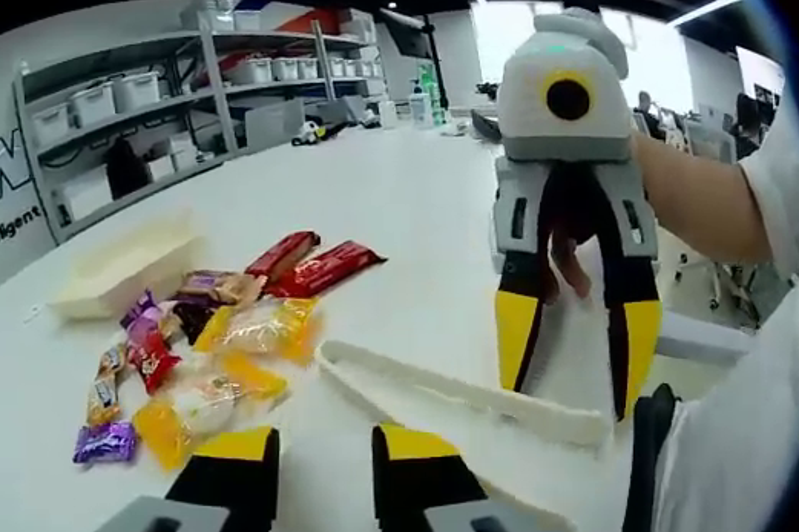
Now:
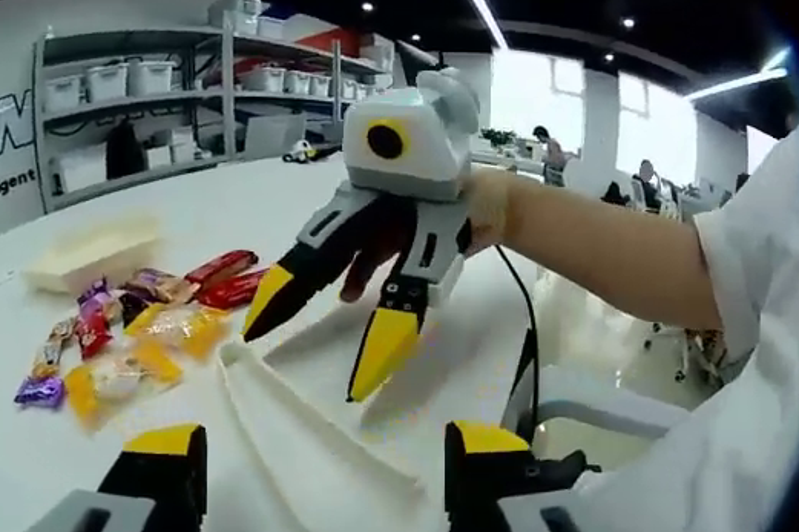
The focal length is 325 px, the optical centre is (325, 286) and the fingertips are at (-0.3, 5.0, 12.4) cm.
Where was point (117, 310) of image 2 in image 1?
[174, 324]
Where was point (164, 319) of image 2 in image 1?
[243, 323]
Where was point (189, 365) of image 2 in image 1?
[289, 371]
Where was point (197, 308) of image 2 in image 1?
[278, 303]
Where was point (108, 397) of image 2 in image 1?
[201, 434]
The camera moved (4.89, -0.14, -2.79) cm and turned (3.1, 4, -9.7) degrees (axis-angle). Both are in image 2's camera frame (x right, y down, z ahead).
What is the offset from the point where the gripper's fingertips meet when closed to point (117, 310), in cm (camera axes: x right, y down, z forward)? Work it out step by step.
Match in image 1: (174, 324)
Lens distortion: too large to triangulate
Depth ≈ 22.7 cm
Right of the camera ≈ -17.1 cm
Down from the camera ≈ 2.0 cm
Offset = (right, down, depth) - fingertips = (-17.1, 2.0, 22.7) - (-0.3, 5.0, 12.4) = (-16.8, -3.0, 10.3) cm
Between the fingers? no
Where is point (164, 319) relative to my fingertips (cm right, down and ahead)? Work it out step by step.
Match in image 1: (243, 323)
Lens distortion: too large to triangulate
Depth ≈ 20.6 cm
Right of the camera ≈ -11.2 cm
Down from the camera ≈ 2.3 cm
Offset = (right, down, depth) - fingertips = (-11.2, 2.3, 20.6) - (-0.3, 5.0, 12.4) = (-10.9, -2.7, 8.2) cm
Between the fingers? no
